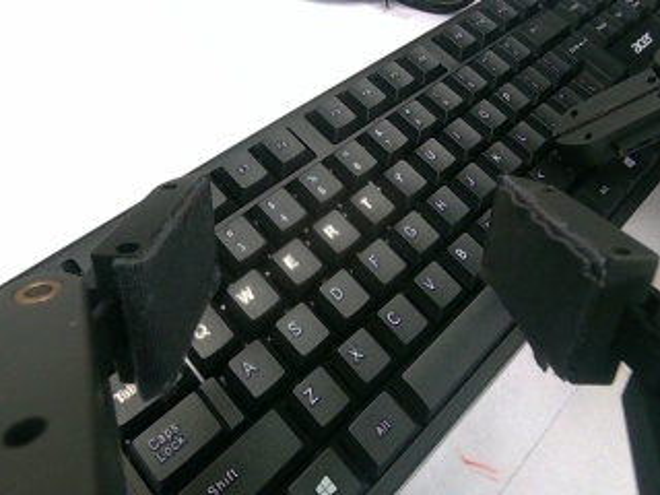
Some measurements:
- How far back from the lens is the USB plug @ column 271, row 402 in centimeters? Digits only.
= no USB plug visible
- Locate the keyboard and estimate the distance from the camera (centimeters).
= column 370, row 217, 16.6 centimetres
